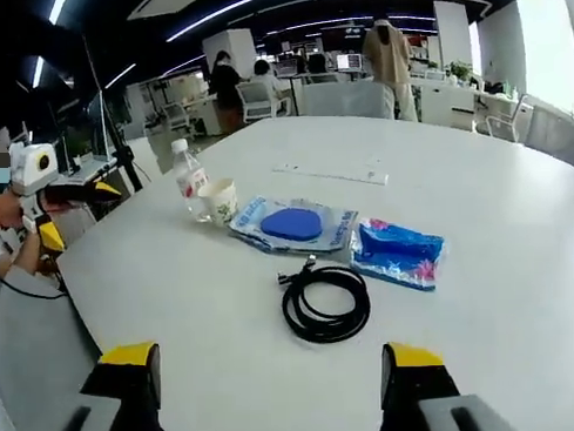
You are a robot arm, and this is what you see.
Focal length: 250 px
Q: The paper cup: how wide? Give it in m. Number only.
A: 0.058
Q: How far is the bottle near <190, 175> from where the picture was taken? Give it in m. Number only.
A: 0.445
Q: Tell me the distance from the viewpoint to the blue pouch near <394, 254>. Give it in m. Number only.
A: 0.317
